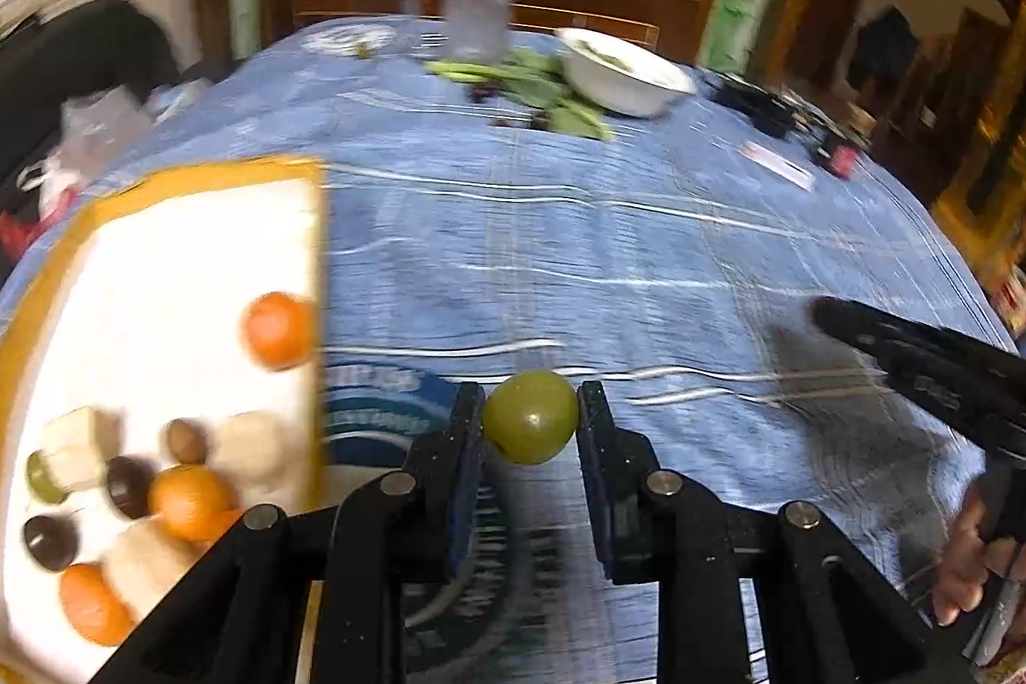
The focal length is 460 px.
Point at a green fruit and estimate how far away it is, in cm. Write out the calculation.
Pixel: (530, 413)
Opposite edges: (498, 448), (566, 380)
Size in the image = √((566 − 498)² + (448 − 380)²) = 96 px
Actual size ≈ 2.4 cm
Distance = focal length × actual size ÷ size in the image = 460 × 2.4 ÷ 96 = 11.5 cm
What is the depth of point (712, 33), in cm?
115.7
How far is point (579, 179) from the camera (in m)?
0.337
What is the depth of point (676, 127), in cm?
44.7
